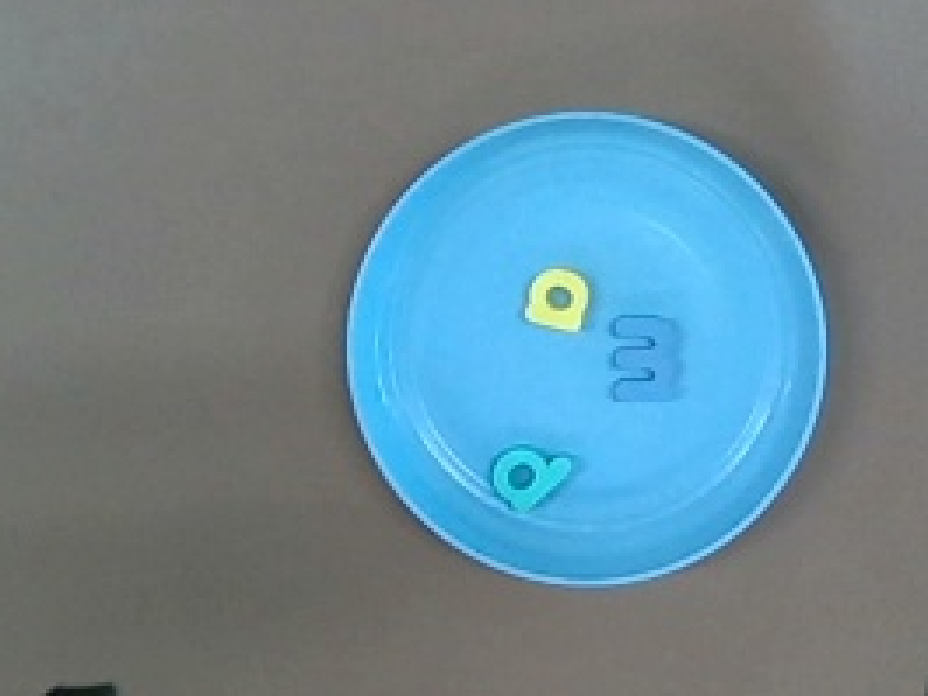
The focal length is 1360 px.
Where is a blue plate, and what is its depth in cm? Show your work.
Position in the image: (586, 309)
Edges: (348, 348), (824, 348)
Size in pixels = 824 − 348 = 476 px
Real size ≈ 19.8 cm
Distance from the camera = focal length × real size ÷ size in pixels = 1360 × 19.8 ÷ 476 = 56.6 cm
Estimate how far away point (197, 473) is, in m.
0.590
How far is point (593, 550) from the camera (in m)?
0.576
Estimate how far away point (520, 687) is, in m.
0.592
